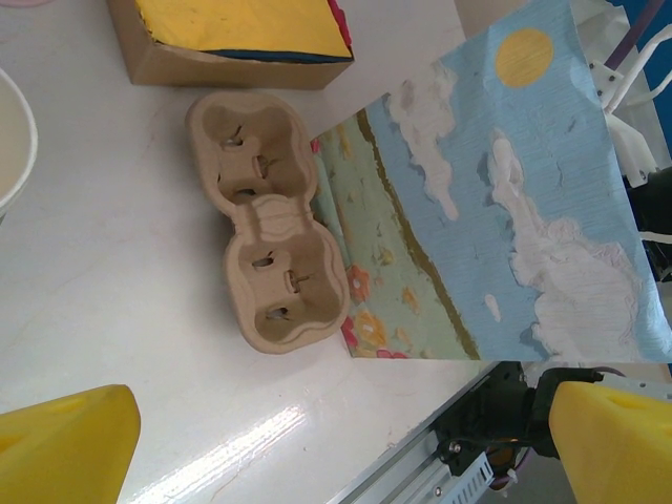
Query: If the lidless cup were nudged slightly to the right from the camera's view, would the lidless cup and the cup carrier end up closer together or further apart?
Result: closer together
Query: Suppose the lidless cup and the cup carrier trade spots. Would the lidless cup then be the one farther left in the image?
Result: no
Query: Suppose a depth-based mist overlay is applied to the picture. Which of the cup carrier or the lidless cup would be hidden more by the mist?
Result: the cup carrier
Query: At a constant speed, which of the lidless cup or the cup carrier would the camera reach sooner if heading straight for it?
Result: the lidless cup
